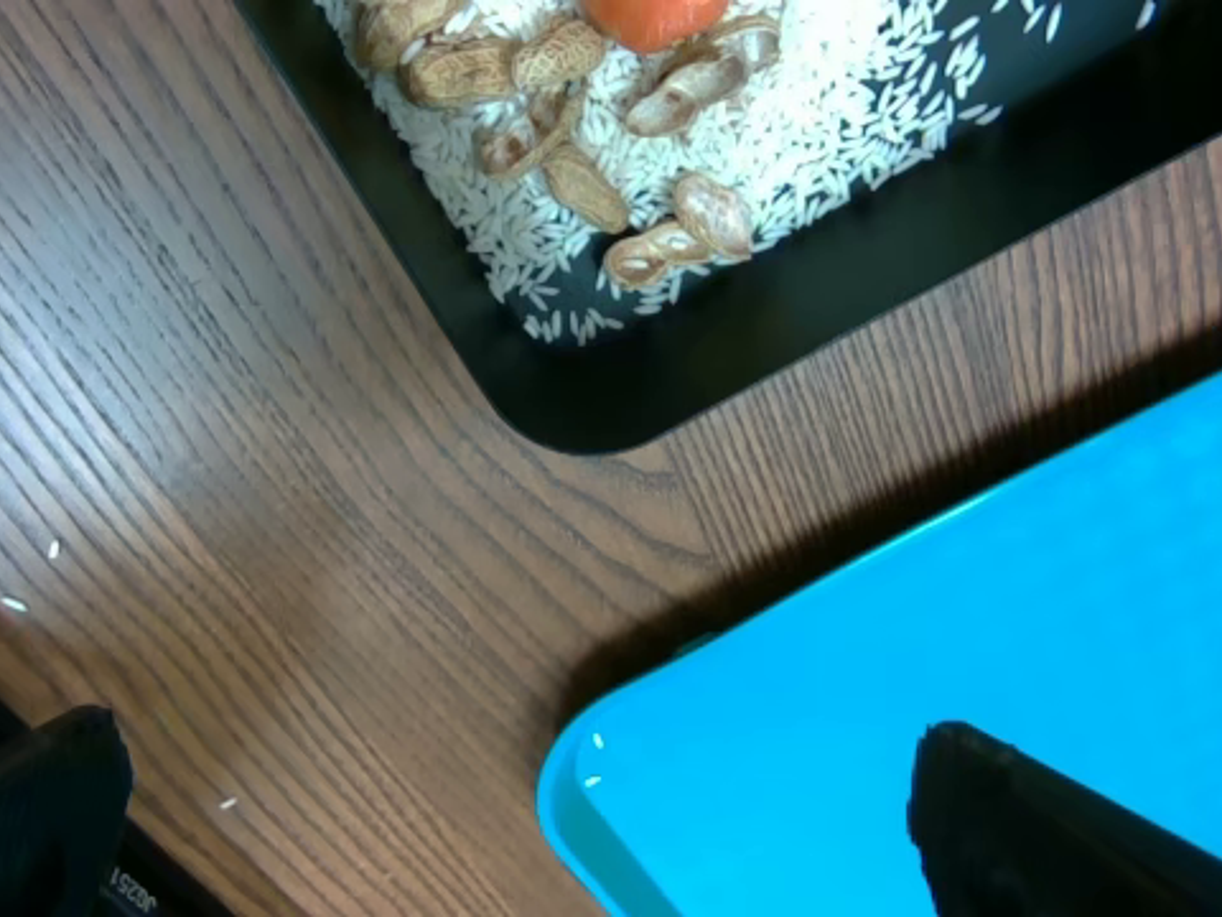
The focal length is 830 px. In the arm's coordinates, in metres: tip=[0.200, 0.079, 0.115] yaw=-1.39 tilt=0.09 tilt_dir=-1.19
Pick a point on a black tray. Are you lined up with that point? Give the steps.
Black tray: pixel (826, 281)
Spot straight below the gripper: (476, 388)
Gap right in the picture ≈ 0.075 m
Gap up in the picture ≈ 0.031 m
Picture right, in the arm's axes = (cos(yaw), sin(yaw)) = (cos(-1.39), sin(-1.39)) = (0.180, -0.984)
Picture up, in the arm's axes = (-sin(yaw), cos(yaw)) = (0.984, 0.180)
Move = gap right × picture right + gap up × picture up = 0.075 × (0.180, -0.984) + 0.031 × (0.984, 0.180) = (0.044, -0.068) m
Target = tip + move = (0.200, 0.079) + (0.044, -0.068) = (0.244, 0.011) m
Length of the move = √(0.044² + (-0.068)²) = 0.081 m
Lined up (within 0.02 m)? 0.081 ≥ 0.02, so no
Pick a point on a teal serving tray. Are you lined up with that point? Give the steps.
Teal serving tray: pixel (1029, 638)
Spot straight below the gripper: (476, 388)
Gap right in the picture ≈ 0.172 m
Gap up in the picture ≈ -0.086 m
Picture right, in the arm's axes = (cos(yaw), sin(yaw)) = (cos(-1.39), sin(-1.39)) = (0.180, -0.984)
Picture up, in the arm's axes = (-sin(yaw), cos(yaw)) = (0.984, 0.180)
Move = gap right × picture right + gap up × picture up = 0.172 × (0.180, -0.984) + (-0.086) × (0.984, 0.180) = (-0.054, -0.185) m
Target = tip + move = (0.200, 0.079) + (-0.054, -0.185) = (0.146, -0.106) m
Length of the move = √((-0.054)² + (-0.185)²) = 0.193 m
Lined up (within 0.02 m)? 0.193 ≥ 0.02, so no
